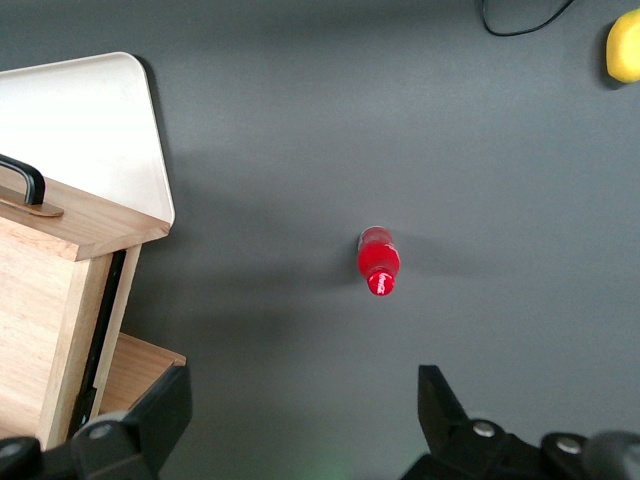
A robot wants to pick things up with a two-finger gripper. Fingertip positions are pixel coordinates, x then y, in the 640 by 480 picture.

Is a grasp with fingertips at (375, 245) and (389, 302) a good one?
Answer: Yes

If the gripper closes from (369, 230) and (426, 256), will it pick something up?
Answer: No

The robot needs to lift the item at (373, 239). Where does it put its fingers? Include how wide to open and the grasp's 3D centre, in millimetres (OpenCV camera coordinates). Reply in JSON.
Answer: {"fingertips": [[357, 273], [403, 264]], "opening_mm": 52, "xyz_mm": [62, 32, 431]}

